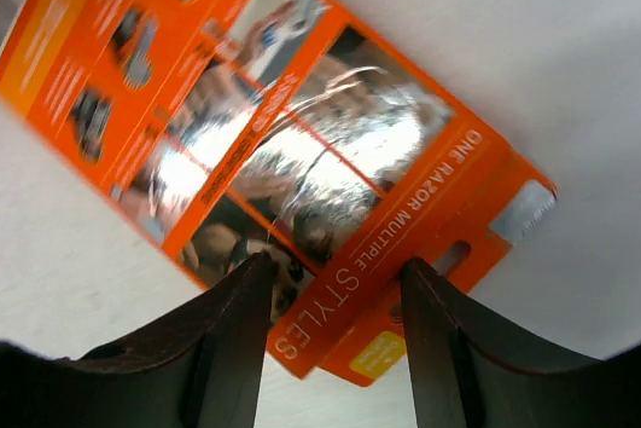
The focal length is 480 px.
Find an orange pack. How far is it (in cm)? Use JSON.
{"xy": [244, 119], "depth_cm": 14.1}
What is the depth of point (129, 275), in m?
0.19
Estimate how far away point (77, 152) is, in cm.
16.0
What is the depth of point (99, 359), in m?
0.07
